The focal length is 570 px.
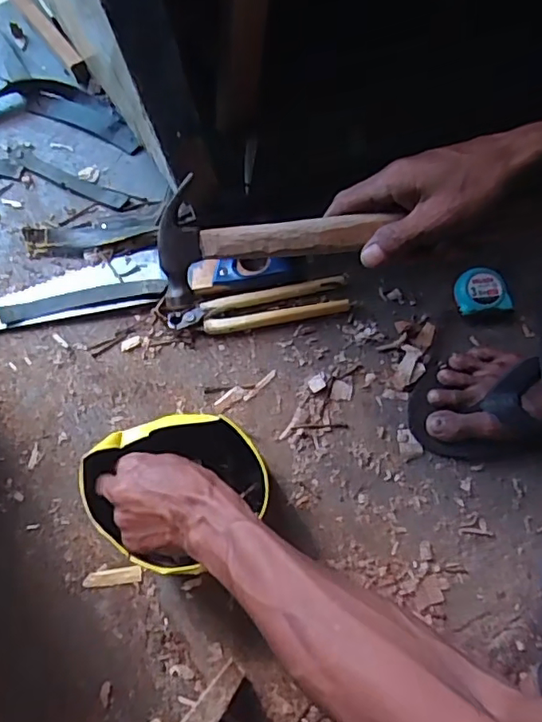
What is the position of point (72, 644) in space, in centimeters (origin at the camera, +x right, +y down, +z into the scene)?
(-20.1, 28.2, 60.4)

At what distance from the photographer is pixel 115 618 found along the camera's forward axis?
0.609m

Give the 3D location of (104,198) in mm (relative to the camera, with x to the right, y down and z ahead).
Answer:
(-230, -227, 771)

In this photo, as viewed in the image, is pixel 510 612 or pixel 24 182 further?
pixel 24 182

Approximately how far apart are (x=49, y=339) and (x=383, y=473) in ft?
1.414

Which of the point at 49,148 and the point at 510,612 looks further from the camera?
the point at 49,148

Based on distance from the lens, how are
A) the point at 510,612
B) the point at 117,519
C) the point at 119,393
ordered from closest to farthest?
1. the point at 117,519
2. the point at 510,612
3. the point at 119,393

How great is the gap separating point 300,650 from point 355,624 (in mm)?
39

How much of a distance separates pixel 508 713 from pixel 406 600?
1.025 feet

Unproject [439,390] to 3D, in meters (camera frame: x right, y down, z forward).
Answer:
(0.186, 0.029, 0.645)

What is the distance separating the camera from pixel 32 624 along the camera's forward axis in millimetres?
609

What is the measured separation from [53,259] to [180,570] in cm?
45.6

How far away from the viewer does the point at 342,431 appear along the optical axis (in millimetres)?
657

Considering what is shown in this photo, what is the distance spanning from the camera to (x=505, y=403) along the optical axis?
60.3 centimetres

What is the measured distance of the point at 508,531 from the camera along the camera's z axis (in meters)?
0.617

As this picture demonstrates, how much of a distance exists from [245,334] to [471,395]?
0.874 ft

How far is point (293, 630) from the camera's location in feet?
1.207

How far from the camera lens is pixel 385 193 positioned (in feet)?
1.338

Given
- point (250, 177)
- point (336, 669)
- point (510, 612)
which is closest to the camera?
point (336, 669)

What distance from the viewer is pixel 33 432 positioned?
0.671m

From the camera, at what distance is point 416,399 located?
651 mm

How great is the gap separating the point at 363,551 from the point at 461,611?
0.354ft

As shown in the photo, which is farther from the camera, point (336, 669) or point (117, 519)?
point (117, 519)
